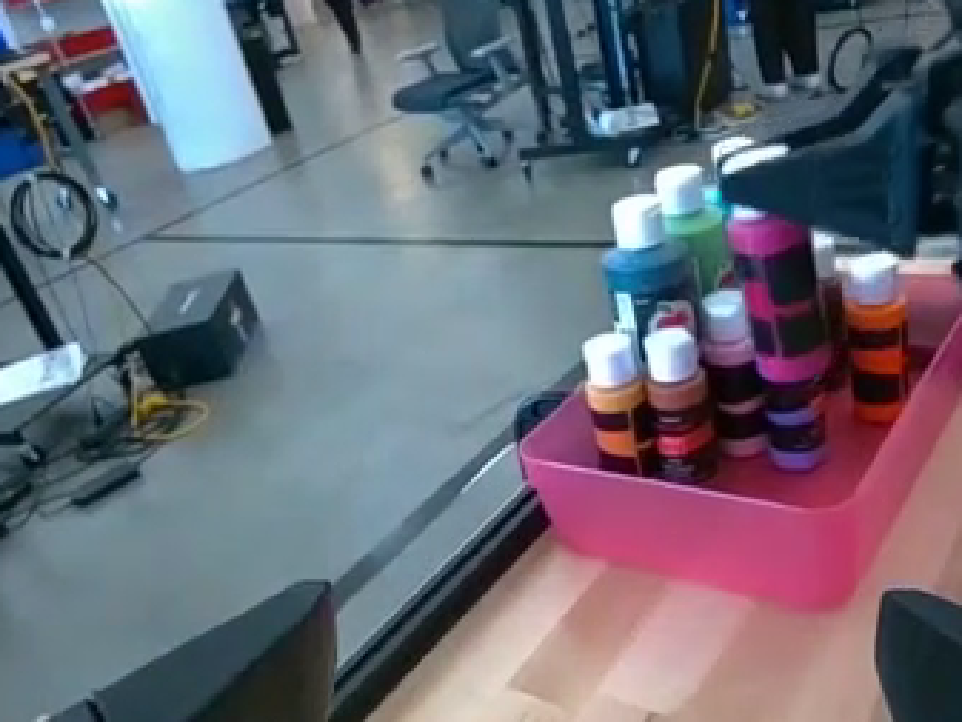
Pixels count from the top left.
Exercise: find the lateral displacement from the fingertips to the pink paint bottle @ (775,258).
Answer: right 11.7 centimeters
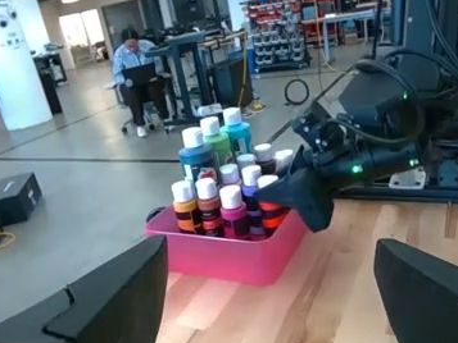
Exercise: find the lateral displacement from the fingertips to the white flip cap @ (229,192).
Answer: left 1.9 centimeters
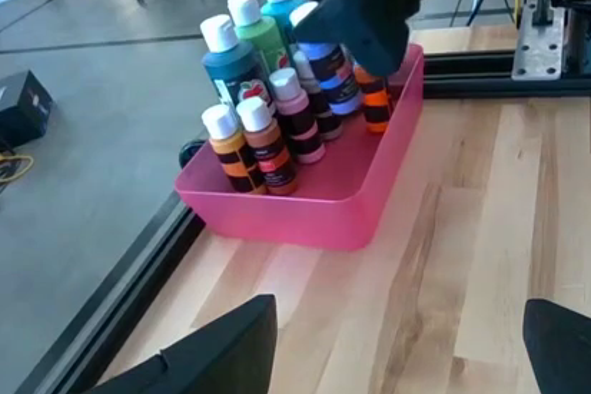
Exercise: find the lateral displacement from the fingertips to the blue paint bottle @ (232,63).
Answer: left 12.5 centimeters
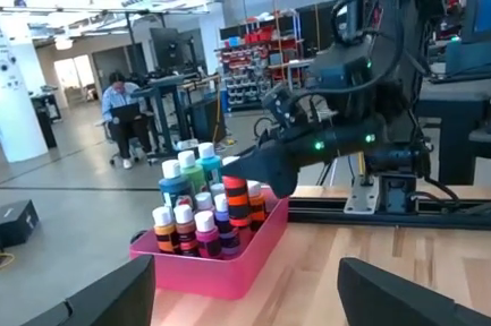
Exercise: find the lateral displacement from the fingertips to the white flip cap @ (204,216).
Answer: left 2.6 centimeters
